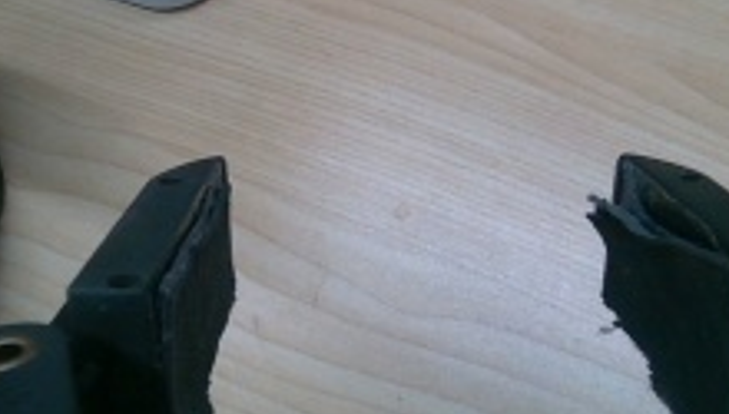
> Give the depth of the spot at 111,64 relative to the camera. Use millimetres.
around 254 millimetres
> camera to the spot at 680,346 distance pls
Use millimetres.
around 86 millimetres
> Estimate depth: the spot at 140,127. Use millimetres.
around 239 millimetres
